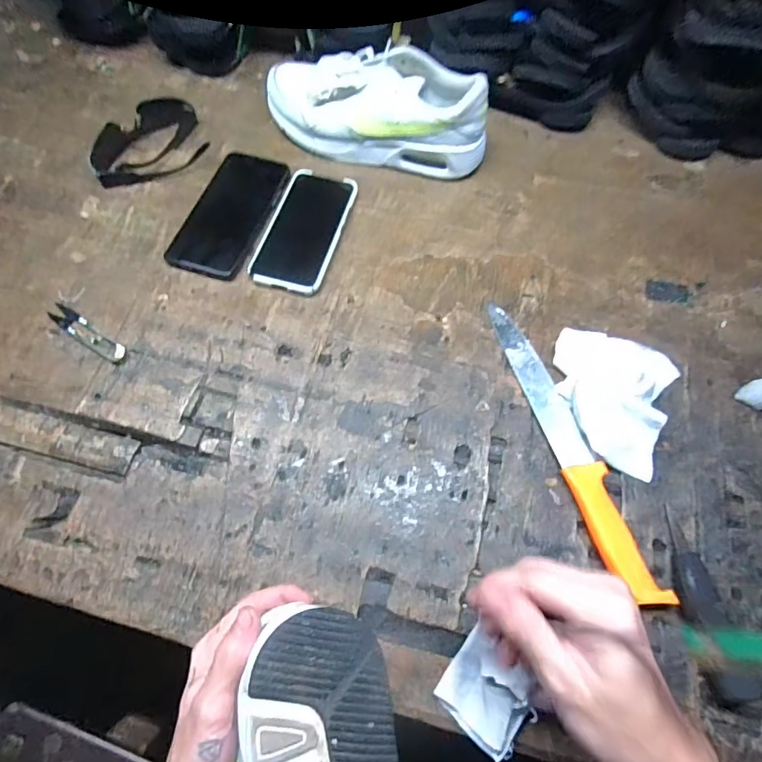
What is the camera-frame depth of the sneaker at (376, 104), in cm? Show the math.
Edge pixels: (265, 84), (486, 123)
Physical size parallel to the image plane: about 26.2 cm
Size in pixels = sqrt((486 - 265)^2 + (123 - 84)^2) = 224 px
Focal length: about 450 px
Depth = focal length * physical size / size in pixels = 450 * 26.2 / 224 = 52.6 cm
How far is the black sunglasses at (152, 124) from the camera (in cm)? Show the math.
Edge pixels: (92, 167), (198, 119)
Physical size parallel to the image plane: about 13.8 cm
Size in pixels = sqrt((198 - 92)^2 + (167 - 119)^2) = 116 px
Depth = focal length * physical size / size in pixels = 450 * 13.8 / 116 = 53.5 cm
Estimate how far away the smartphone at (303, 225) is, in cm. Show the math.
Edge pixels: (325, 177), (280, 289)
Physical size parallel to the image plane: about 13.1 cm
Size in pixels = sqrt((325 - 280)^2 + (289 - 177)^2) = 121 px
Depth = focal length * physical size / size in pixels = 450 * 13.1 / 121 = 48.7 cm
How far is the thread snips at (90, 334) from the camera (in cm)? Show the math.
Edge pixels: (50, 312), (122, 363)
Physical size parallel to the image plane: about 8.5 cm
Size in pixels = sqrt((122 - 50)^2 + (363 - 312)^2) = 88 px
Depth = focal length * physical size / size in pixels = 450 * 8.5 / 88 = 43.5 cm
